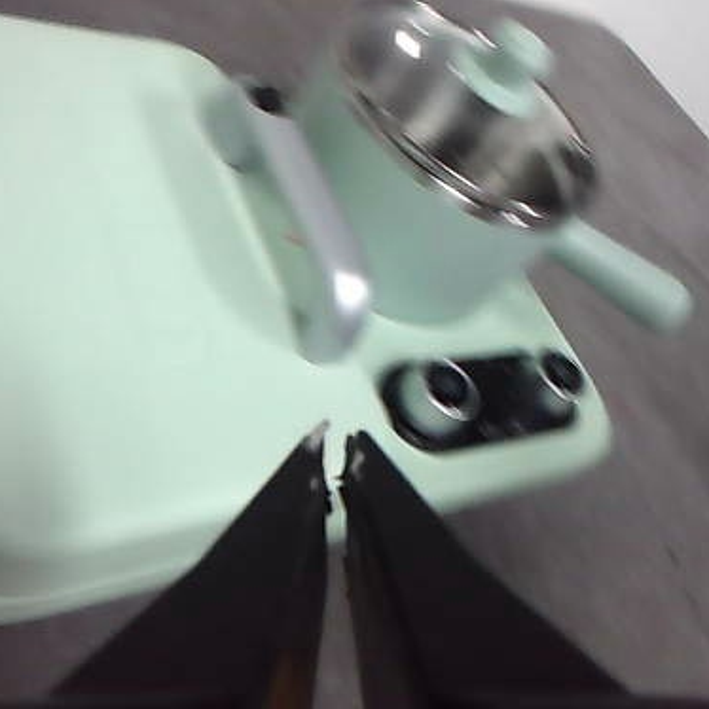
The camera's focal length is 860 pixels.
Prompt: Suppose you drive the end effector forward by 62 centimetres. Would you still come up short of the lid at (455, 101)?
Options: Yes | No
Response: No

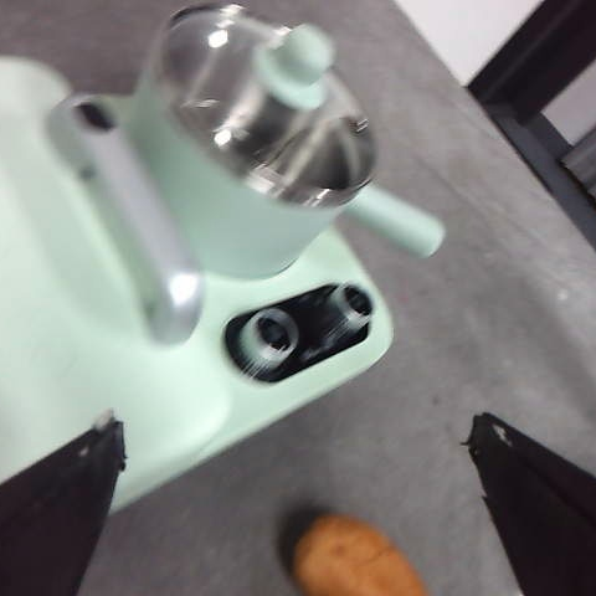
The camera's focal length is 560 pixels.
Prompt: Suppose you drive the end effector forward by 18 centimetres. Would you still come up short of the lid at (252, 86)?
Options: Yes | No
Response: Yes

